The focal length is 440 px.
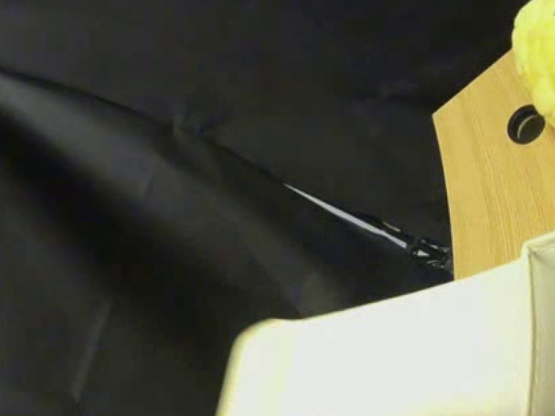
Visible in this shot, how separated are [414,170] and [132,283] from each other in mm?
547

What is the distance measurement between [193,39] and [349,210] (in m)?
0.471

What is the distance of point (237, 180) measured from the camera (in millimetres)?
755

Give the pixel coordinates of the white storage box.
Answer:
(387, 379)

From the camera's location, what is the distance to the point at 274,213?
74.6 cm

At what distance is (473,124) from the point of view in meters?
0.565

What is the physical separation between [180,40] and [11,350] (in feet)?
2.047

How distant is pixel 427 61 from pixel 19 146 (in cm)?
71.8

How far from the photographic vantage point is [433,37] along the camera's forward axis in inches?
23.27

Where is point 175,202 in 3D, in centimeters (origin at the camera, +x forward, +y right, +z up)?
(69.5, -16.5, 1.1)

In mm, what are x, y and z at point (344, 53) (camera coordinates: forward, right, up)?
(655, 115, 281)

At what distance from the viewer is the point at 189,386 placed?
0.560 meters

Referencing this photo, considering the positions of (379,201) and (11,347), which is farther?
(379,201)

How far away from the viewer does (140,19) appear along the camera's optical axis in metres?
0.649

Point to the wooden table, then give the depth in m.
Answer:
(521, 193), 0.440 m

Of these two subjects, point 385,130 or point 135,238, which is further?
point 385,130

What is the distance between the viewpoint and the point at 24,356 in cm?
49.9

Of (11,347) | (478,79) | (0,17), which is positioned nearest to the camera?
(11,347)

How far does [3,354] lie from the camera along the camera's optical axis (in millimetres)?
489
